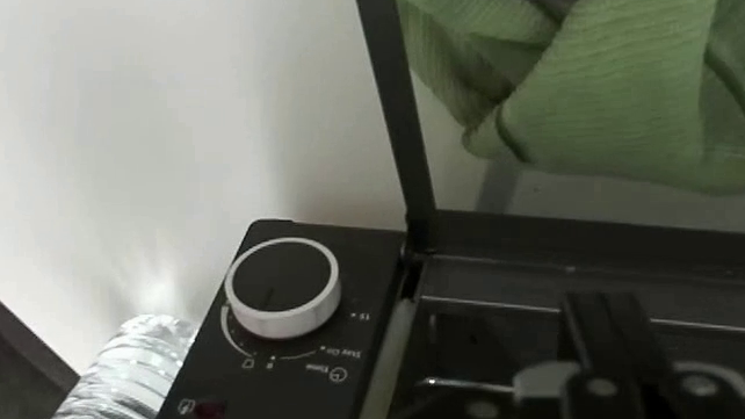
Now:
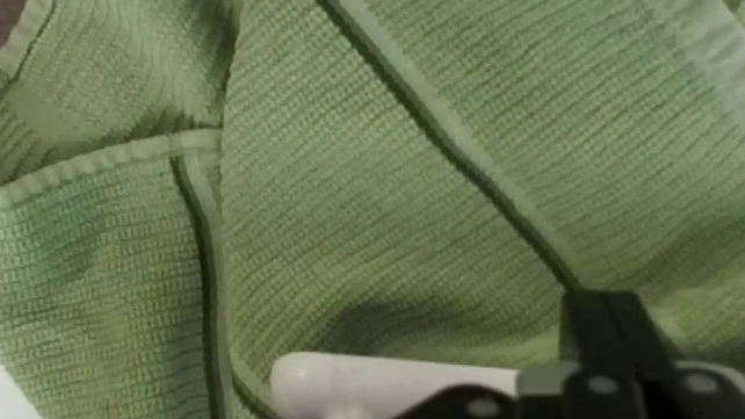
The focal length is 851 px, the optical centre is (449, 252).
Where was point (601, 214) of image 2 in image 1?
out of view
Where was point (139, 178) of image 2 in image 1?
out of view
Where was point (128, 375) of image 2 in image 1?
out of view
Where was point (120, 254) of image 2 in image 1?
out of view
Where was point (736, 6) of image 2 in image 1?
out of view
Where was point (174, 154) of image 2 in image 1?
out of view
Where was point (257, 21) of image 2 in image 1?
out of view
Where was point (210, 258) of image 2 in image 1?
out of view
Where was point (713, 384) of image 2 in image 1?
on the gripper
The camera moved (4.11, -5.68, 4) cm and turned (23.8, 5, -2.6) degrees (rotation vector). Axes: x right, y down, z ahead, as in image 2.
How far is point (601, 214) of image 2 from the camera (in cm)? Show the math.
Match in image 1: out of view, so can't triangulate
Depth: about 22.8 cm
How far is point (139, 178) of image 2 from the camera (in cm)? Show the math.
Match in image 1: out of view, so can't triangulate
Depth: about 23.5 cm
